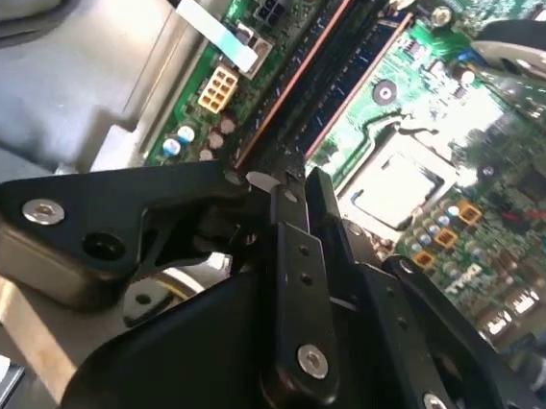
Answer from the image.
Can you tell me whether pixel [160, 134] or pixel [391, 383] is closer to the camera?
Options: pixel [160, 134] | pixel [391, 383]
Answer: pixel [391, 383]
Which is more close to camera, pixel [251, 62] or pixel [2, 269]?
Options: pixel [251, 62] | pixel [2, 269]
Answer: pixel [2, 269]
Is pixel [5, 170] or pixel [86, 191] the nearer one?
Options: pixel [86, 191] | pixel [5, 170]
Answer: pixel [86, 191]
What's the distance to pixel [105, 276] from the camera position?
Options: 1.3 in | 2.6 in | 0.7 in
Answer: 2.6 in
